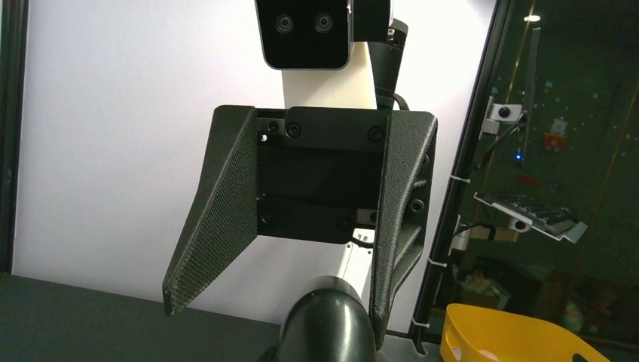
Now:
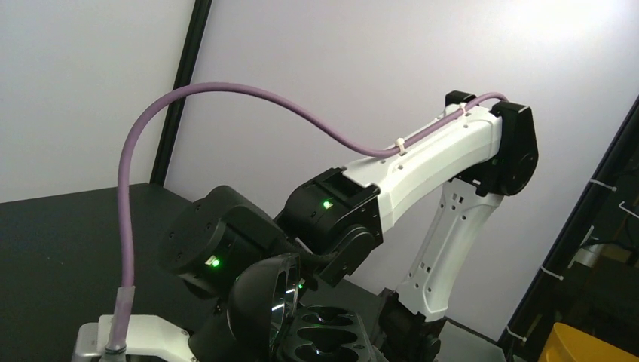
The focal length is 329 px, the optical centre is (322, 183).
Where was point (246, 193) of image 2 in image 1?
[125, 257]
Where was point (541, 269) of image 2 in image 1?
[429, 261]
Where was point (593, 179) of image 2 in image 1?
[452, 175]
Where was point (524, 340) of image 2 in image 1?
[428, 326]
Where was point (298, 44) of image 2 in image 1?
[150, 85]
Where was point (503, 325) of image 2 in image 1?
[409, 318]
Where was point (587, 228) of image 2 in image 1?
[456, 218]
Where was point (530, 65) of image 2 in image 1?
hidden
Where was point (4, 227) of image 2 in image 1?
out of view
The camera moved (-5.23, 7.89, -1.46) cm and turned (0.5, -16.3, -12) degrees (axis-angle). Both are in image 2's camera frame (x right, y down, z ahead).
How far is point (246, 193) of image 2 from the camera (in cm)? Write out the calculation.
Match in image 1: (125, 257)
Lens distortion: small
With the camera's turn undone = (125, 257) rotated by (-0.5, 16.3, 12) degrees = (226, 223)
Shift in y = 223 - 193 = 30 px
Pixels from centre = 223 - 183 = 40 px
Depth = (focal length · move down - pixels from centre · move ahead) / shift = (329 · 7.89 - 40 · (-1.46)) / 30 = (2595.81 - (-58.4)) / 30 = 2654.21 / 30 = 88.5 cm
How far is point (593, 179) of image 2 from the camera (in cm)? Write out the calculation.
Match in image 1: (452, 175)
Lens distortion: small
With the camera's turn undone = (452, 175) rotated by (-0.5, 16.3, 12) degrees = (575, 220)
Shift in y = 220 - 179 = 41 px
Pixels from centre = 220 - 183 = 37 px
Depth = (focal length · move down - pixels from centre · move ahead) / shift = (329 · 7.89 - 37 · (-1.46)) / 41 = (2595.81 - (-54.02)) / 41 = 2649.83 / 41 = 64.6 cm
